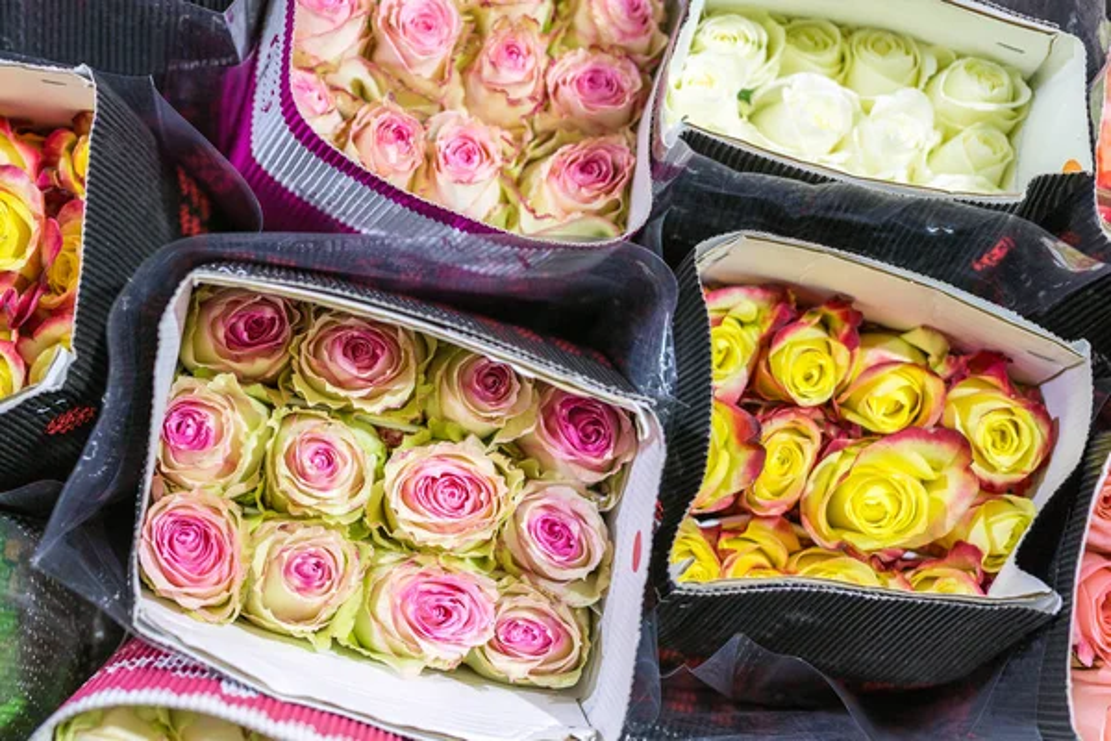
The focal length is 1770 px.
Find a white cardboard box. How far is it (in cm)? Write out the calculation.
Position in the image: (961, 332)
Edge pixels: (743, 232), (1076, 465)
Span in pixels = √((1076 − 743)² + (465 − 232)²) = 406 px
Physical span ≈ 19.7 cm
Depth = focal length × physical span ÷ span in pixels = 1770 × 19.7 ÷ 406 = 85.9 cm
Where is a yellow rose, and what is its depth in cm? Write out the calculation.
Position in the image: (889, 491)
Edge pixels: (802, 515), (971, 469)
Span in pixels = √((971 − 802)² + (515 − 469)²) = 175 px
Physical span ≈ 8.3 cm
Depth = focal length × physical span ÷ span in pixels = 1770 × 8.3 ÷ 175 = 83.9 cm
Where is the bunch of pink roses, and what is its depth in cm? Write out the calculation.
Position in the image: (380, 493)
Edge pixels: (165, 419), (610, 567)
Span in pixels = √((610 − 165)² + (567 − 419)²) = 469 px
Physical span ≈ 20.4 cm
Depth = focal length × physical span ÷ span in pixels = 1770 × 20.4 ÷ 469 = 77.0 cm
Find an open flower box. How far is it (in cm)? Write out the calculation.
Position in the image: (845, 606)
Edge pixels: (852, 258), (871, 680)
Span in pixels = √((871 − 852)² + (680 − 258)²) = 422 px
Physical span ≈ 20.0 cm
Depth = focal length × physical span ÷ span in pixels = 1770 × 20.0 ÷ 422 = 83.9 cm
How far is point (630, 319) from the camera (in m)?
0.809
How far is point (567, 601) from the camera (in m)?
0.787
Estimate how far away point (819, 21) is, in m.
0.978
